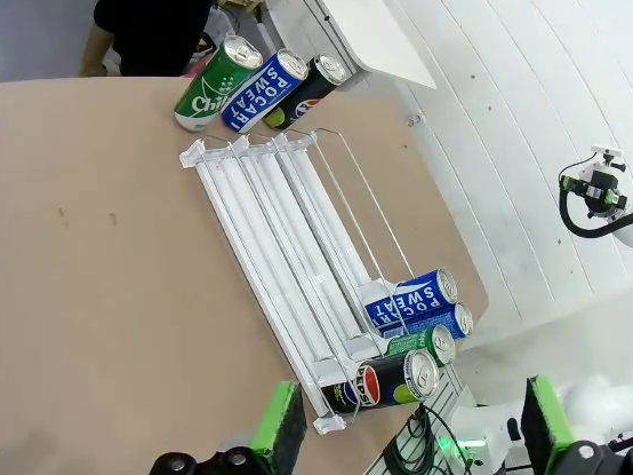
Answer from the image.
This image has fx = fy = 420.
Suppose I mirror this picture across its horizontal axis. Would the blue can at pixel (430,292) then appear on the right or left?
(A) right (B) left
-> A
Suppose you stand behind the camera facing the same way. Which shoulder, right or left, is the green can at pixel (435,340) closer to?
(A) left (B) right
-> B
